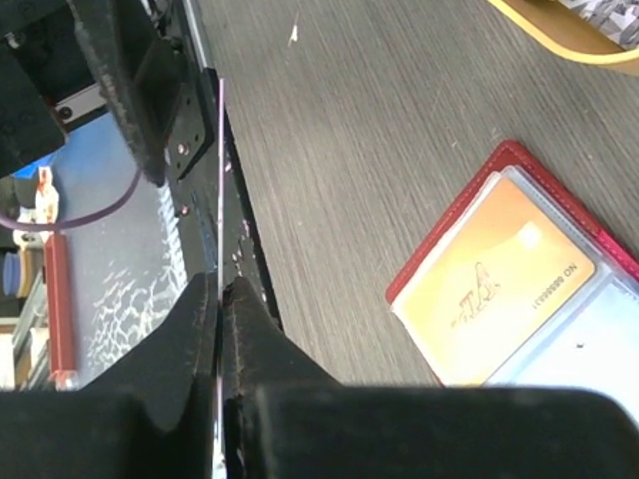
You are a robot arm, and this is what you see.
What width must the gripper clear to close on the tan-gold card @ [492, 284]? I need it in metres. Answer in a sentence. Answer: The width of the tan-gold card @ [492, 284] is 0.056 m.
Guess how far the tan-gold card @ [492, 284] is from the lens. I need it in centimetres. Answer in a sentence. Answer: Along the camera's viewing axis, the tan-gold card @ [492, 284] is 25.9 cm out.
